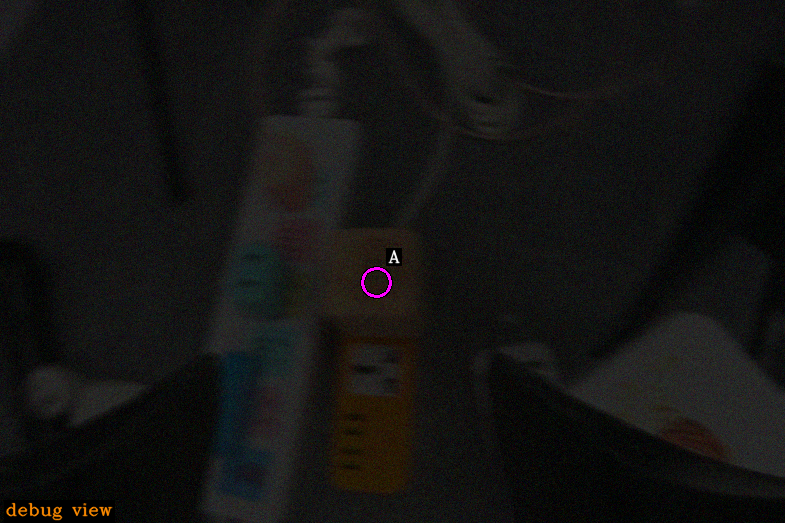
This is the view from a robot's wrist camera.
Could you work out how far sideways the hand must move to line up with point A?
Right 0.011m.
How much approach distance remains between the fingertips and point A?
0.128m.
